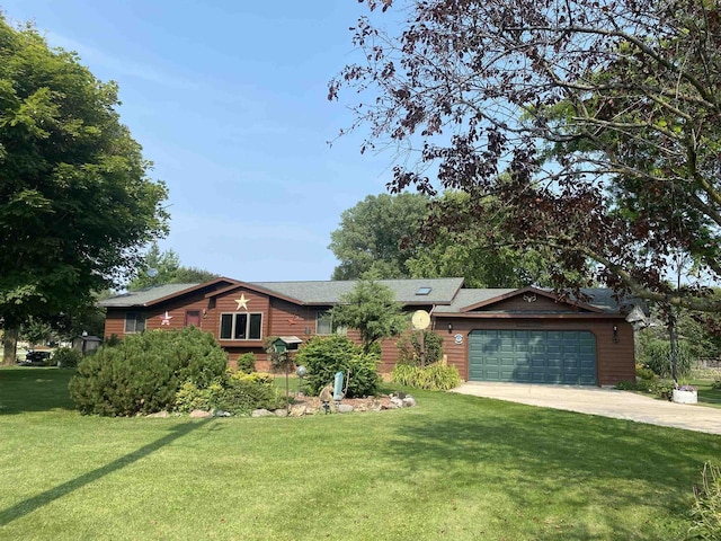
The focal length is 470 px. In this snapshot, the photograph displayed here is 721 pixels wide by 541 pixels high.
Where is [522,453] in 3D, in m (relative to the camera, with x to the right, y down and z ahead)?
(2.31, 2.61, 6.71)

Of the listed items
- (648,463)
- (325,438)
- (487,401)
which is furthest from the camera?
(487,401)

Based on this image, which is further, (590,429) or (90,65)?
(90,65)

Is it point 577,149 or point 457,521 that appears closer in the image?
point 457,521

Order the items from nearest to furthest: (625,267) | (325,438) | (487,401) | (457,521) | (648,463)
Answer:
(457,521), (625,267), (648,463), (325,438), (487,401)

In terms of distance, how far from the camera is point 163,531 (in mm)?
3891

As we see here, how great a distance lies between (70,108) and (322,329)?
13040mm

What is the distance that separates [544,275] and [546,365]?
14.2 metres

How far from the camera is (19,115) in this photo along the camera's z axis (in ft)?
33.0

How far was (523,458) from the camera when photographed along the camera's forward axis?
21.2 ft

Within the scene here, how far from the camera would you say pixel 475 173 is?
454 centimetres

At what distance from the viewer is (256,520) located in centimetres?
414

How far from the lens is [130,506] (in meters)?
4.38

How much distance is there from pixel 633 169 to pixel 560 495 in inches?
131

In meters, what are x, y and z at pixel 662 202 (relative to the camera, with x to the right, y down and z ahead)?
(3.10, -0.70, 4.83)

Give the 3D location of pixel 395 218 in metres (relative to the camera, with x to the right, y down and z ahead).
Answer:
(3.51, -5.18, 46.53)

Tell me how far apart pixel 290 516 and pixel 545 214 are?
3.60m

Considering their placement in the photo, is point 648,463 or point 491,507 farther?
point 648,463

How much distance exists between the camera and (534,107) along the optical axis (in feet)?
15.0

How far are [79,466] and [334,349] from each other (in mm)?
7039

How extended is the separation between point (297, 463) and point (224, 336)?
57.6 ft

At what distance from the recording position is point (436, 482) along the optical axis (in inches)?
207

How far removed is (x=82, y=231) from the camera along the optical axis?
38.7ft
